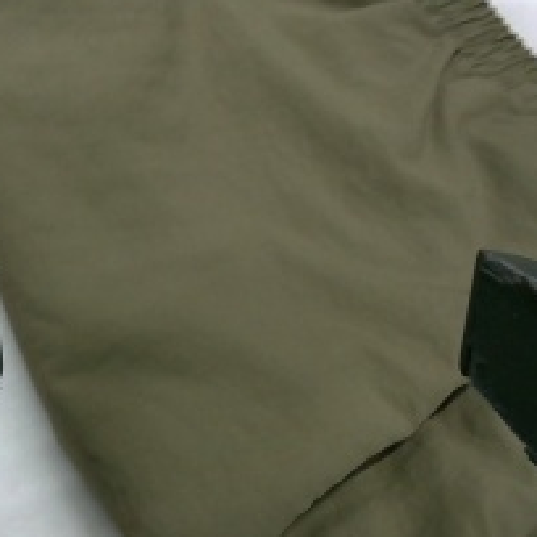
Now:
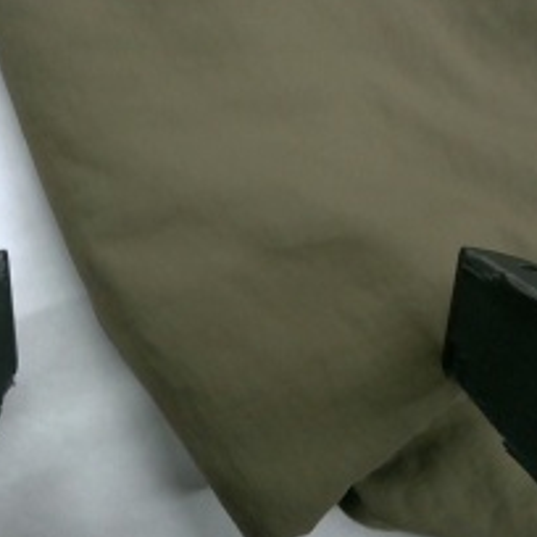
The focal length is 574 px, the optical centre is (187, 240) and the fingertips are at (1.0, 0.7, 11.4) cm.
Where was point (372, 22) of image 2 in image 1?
[268, 192]
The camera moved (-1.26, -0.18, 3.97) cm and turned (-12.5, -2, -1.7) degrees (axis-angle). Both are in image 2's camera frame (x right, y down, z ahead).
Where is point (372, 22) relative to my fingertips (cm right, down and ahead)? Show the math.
In image 1: (268, 192)
Lens distortion: small
Corrected for the turn = (268, 192) rotated by (12.5, 2, 1.7) degrees = (296, 64)
Disparity in x = 296 − 372 = -76 px
Pixels from centre = 296 − 187 = 109 px
Depth = (focal length × move right − pixels from centre × move ahead) ÷ disparity = (574 × (-1.26) − 109 × 3.97) ÷ (-76) = (-723.24 − 432.73) ÷ (-76) = -1155.97 ÷ (-76) = 15.2 cm
Right of the camera = (x − centre x) × depth ÷ focal length = (372 − 187) × 15.2 ÷ 574 = 4.9 cm
Down from the camera = (y − centre y) × depth ÷ focal length = (22 − 240) × 15.2 ÷ 574 = -5.8 cm
From the fingertips = (right, down, depth) − fingertips = (4.9, -5.8, 15.2) − (1.0, 0.7, 11.4) = (3.9, -6.5, 3.8) cm
Would closing now pinch that exact spot? no
